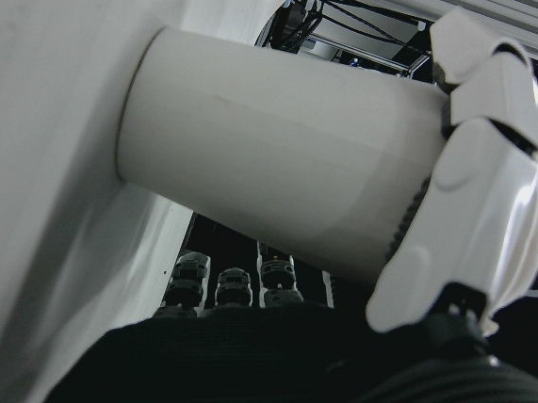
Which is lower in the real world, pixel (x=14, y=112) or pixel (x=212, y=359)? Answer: pixel (x=14, y=112)
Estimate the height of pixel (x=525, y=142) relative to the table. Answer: 8.7 cm
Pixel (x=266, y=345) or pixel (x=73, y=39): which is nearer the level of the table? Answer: pixel (x=73, y=39)
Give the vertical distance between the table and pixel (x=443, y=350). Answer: 7.9 cm
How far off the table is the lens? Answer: 3.9 cm
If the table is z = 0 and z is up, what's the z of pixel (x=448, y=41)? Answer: 7.6 cm
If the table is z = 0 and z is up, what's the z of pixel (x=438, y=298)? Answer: 7.9 cm
